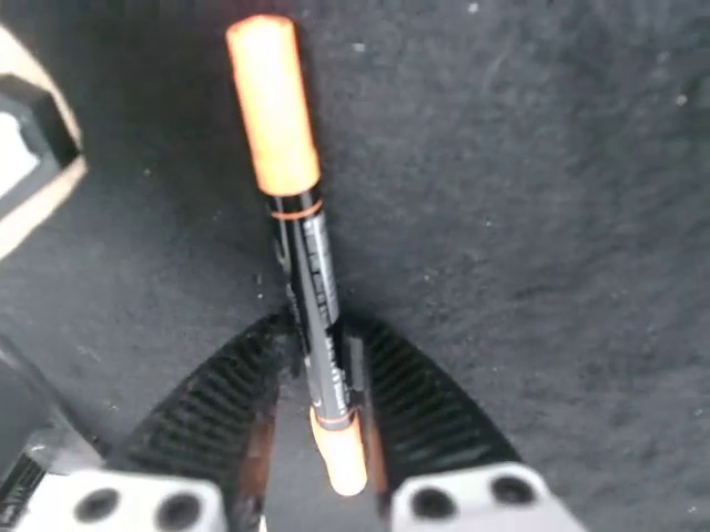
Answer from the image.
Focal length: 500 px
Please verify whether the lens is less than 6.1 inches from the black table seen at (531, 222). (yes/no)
yes
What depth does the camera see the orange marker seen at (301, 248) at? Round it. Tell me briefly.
Close to 4 inches.
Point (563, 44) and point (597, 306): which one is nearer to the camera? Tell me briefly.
Closer: point (563, 44)
